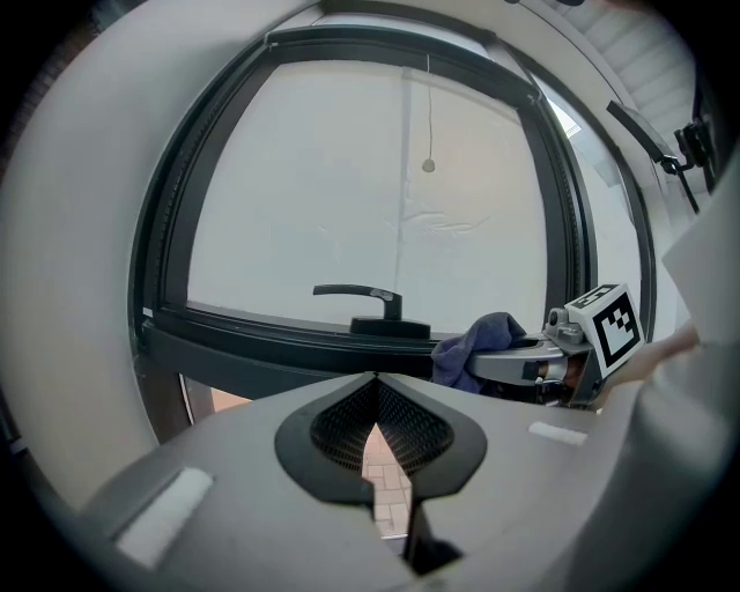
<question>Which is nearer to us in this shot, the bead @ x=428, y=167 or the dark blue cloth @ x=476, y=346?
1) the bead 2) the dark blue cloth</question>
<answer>2</answer>
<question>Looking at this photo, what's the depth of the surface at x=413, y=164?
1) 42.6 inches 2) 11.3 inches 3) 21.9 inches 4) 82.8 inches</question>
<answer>2</answer>
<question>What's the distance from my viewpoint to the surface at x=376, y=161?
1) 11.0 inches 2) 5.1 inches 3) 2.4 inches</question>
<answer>1</answer>
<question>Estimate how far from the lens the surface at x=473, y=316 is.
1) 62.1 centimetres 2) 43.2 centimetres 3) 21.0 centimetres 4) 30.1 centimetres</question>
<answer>4</answer>
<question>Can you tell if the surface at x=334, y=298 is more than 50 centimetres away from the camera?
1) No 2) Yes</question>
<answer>1</answer>
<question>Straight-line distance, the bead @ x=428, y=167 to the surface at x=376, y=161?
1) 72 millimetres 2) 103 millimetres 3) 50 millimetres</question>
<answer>2</answer>
